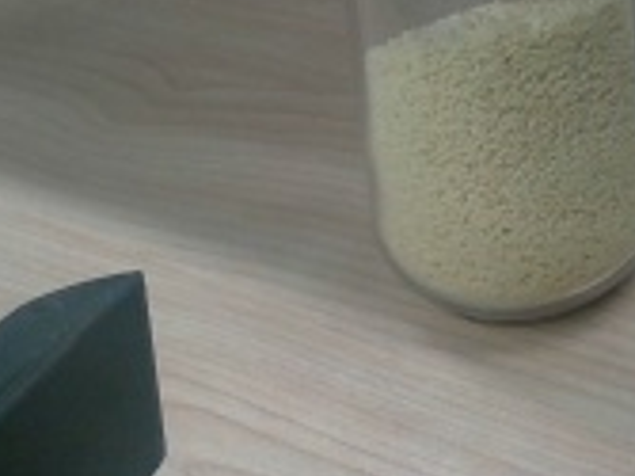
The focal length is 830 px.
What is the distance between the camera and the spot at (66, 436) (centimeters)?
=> 7.9
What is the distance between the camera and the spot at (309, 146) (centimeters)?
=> 25.4
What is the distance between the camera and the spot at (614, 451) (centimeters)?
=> 14.8
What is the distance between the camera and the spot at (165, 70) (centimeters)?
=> 31.4
